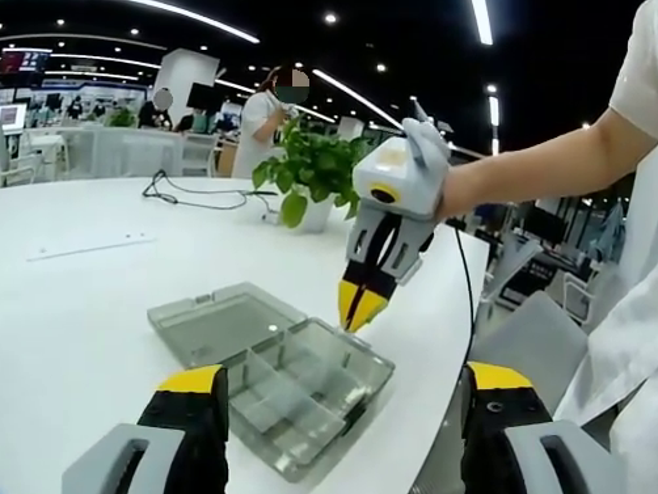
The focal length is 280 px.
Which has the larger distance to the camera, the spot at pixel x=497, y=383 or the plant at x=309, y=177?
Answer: It would be the plant at x=309, y=177.
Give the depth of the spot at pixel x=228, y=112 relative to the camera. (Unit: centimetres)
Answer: The camera is 498.6 cm from the spot at pixel x=228, y=112.
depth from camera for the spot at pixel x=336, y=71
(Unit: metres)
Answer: It's 4.514 m away.
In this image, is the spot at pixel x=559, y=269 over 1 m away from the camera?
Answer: yes
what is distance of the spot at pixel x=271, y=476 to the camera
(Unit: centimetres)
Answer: 16.1 cm.
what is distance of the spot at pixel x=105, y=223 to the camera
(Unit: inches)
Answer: Estimated at 18.3 in.
